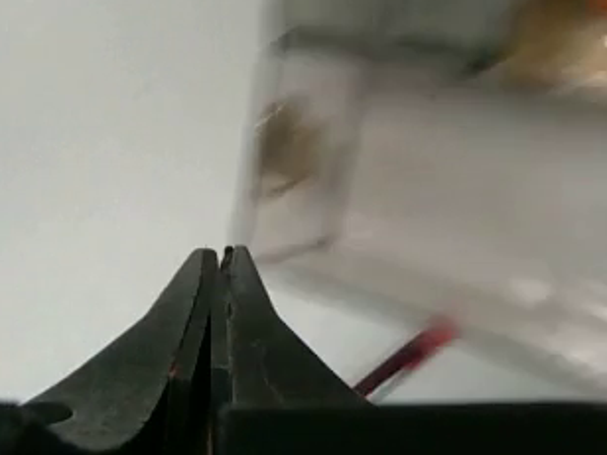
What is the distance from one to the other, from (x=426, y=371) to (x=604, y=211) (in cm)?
9.0

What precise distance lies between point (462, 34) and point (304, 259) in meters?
0.112

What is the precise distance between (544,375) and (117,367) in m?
0.226

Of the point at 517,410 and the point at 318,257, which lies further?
the point at 318,257

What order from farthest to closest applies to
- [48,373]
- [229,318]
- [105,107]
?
[48,373], [105,107], [229,318]

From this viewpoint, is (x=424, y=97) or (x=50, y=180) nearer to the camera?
(x=424, y=97)

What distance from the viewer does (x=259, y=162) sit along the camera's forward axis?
0.339 metres

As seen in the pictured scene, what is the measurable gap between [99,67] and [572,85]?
0.229 metres

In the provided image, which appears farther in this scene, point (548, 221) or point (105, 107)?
point (105, 107)

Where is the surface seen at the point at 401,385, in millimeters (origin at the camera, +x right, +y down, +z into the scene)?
(38, 61, 313)

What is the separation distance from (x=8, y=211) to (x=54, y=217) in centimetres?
3.7

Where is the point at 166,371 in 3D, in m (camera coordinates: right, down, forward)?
(-0.015, 0.016, 0.088)

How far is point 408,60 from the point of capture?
299mm

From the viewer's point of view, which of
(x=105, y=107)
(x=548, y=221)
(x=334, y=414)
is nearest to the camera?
(x=334, y=414)

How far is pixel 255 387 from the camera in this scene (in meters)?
0.083

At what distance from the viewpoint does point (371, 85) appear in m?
0.308

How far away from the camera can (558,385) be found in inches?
11.13

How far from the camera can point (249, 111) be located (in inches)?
13.36

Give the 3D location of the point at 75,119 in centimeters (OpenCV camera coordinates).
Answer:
(-11.8, -5.6, 39.4)

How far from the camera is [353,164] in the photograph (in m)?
0.315

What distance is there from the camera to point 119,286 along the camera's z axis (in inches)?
15.23

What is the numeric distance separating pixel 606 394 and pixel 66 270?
0.264m

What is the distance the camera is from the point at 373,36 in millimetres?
306
